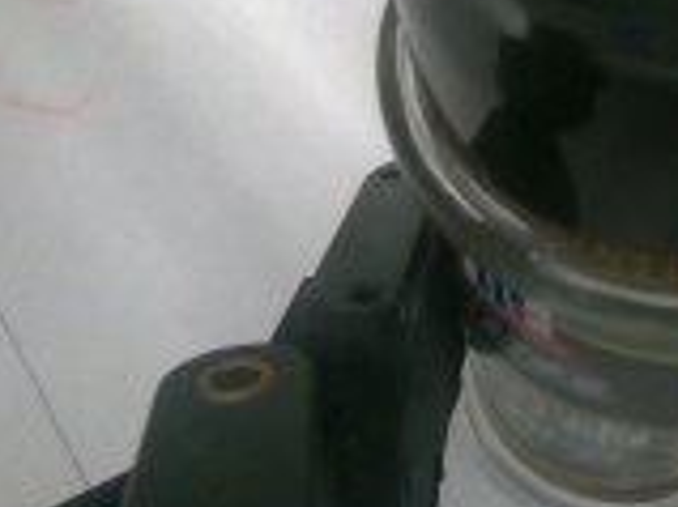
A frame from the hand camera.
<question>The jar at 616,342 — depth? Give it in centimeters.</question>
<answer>~5.6 cm</answer>
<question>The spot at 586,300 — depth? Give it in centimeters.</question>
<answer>~5.1 cm</answer>
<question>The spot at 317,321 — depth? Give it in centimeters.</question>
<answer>~7.3 cm</answer>
